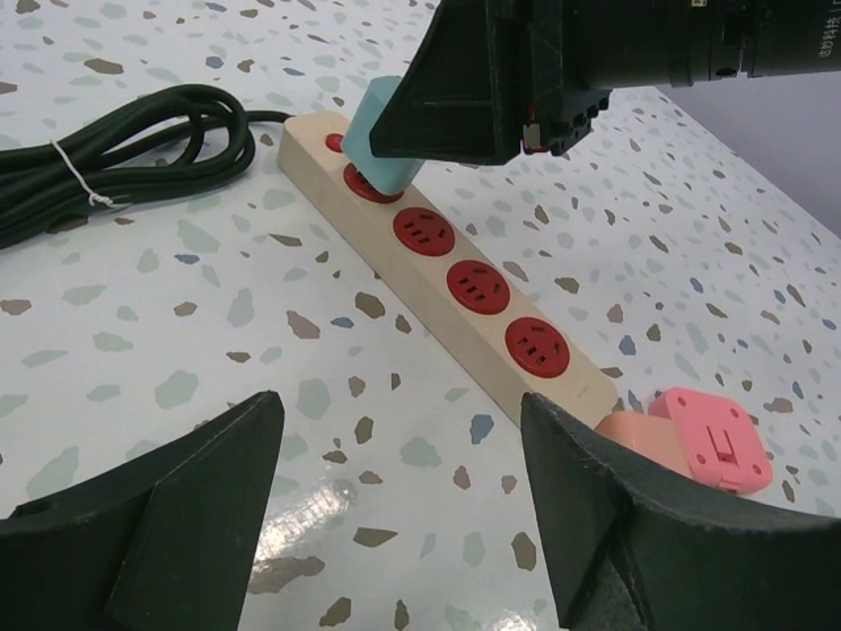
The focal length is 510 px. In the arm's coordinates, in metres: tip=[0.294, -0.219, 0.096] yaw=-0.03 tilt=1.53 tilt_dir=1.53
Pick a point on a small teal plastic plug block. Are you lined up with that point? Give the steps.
Small teal plastic plug block: at (389, 176)
Where the gripper would land, going straight down: (341, 507)
Gap right in the image ~ -0.002 m
Gap up in the image ~ 0.152 m
Image right, in the arm's axes = (cos(yaw), sin(yaw)) = (cos(-0.03), sin(-0.03)) = (1.000, -0.030)
Image up, in the arm's axes = (-sin(yaw), cos(yaw)) = (0.030, 1.000)
Move = gap right * image right + gap up * image up = -0.002 * (1.000, -0.030) + 0.152 * (0.030, 1.000) = (0.003, 0.152) m
Target = tip + move = (0.294, -0.219) + (0.003, 0.152) = (0.297, -0.067) m
Length of the move = sqrt(0.003**2 + 0.152**2) = 0.152 m
Lined up (within 0.02 m)? 0.152 >= 0.02, so no
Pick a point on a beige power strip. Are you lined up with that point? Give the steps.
Beige power strip: at (480, 335)
Where the gripper would land, going straight down: (341, 507)
Gap right in the image ~ 0.057 m
Gap up in the image ~ 0.085 m
Image right, in the arm's axes = (cos(yaw), sin(yaw)) = (cos(-0.03), sin(-0.03)) = (1.000, -0.030)
Image up, in the arm's axes = (-sin(yaw), cos(yaw)) = (0.030, 1.000)
Move = gap right * image right + gap up * image up = 0.057 * (1.000, -0.030) + 0.085 * (0.030, 1.000) = (0.060, 0.083) m
Target = tip + move = (0.294, -0.219) + (0.060, 0.083) = (0.354, -0.136) m
Length of the move = sqrt(0.060**2 + 0.083**2) = 0.102 m
Lined up (within 0.02 m)? 0.102 >= 0.02, so no
